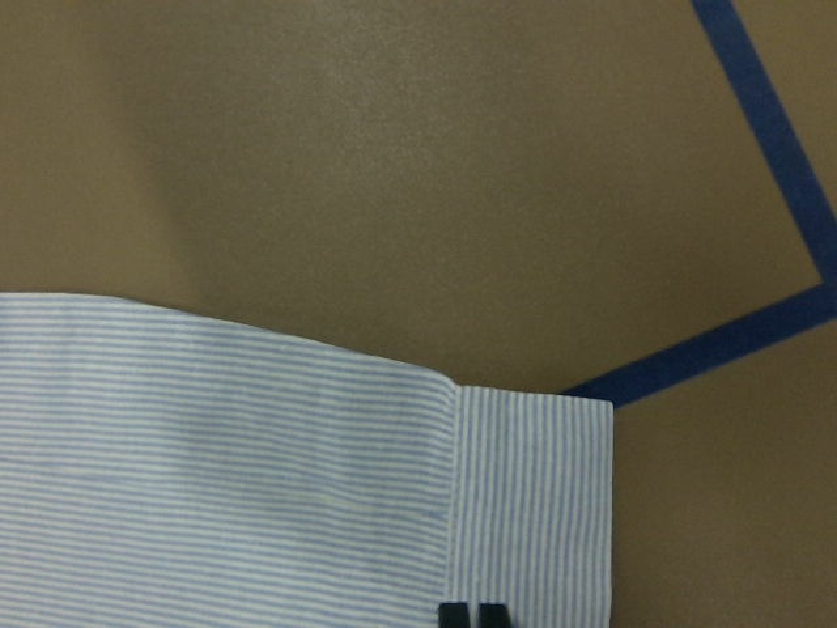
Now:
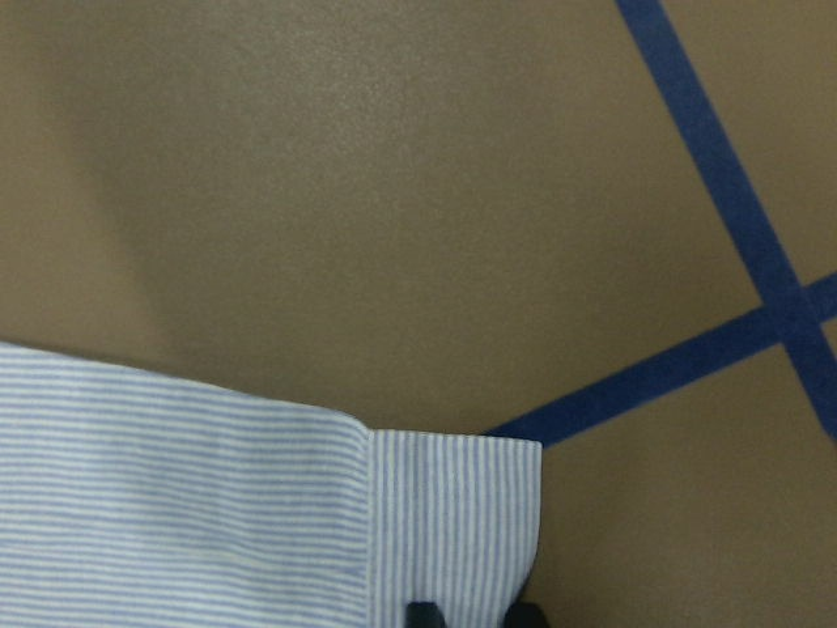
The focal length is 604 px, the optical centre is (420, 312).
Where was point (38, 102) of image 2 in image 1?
[160, 84]
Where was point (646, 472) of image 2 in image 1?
[709, 433]
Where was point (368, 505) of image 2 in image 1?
[453, 454]
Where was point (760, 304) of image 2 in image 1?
[821, 281]
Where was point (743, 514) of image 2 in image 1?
[799, 475]
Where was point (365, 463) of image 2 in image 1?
[452, 416]
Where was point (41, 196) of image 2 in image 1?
[160, 169]
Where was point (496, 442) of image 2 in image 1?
[572, 401]
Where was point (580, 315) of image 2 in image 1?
[651, 288]
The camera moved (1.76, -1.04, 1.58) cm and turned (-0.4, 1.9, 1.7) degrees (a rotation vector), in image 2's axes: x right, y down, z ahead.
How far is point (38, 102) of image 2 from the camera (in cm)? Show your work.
In image 1: (160, 84)
Lens distortion: small
Without the rotation = (160, 84) rotated by (0.4, -1.9, -1.7) degrees = (128, 84)
Parallax in x = 128 − 38 = 90 px
Pixels from centre = 128 − 420 = -292 px
Depth = (focal length × move right − pixels from centre × move ahead) ÷ parallax = (604 × 1.76 − (-292) × 1.58) ÷ 90 = (1063.04 − (-461.36)) ÷ 90 = 1524.4 ÷ 90 = 16.9 cm
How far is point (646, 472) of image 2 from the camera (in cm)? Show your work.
In image 1: (709, 433)
Lens distortion: small
Without the rotation = (709, 433) rotated by (0.4, -1.9, -1.7) degrees = (688, 419)
Parallax in y = 419 − 472 = -53 px
Pixels from centre = 419 − 312 = 107 px
Depth = (focal length × move down − pixels from centre × move ahead) ÷ parallax = (604 × (-1.04) − 107 × 1.58) ÷ (-53) = (-628.16 − 169.06) ÷ (-53) = -797.22 ÷ (-53) = 15.0 cm
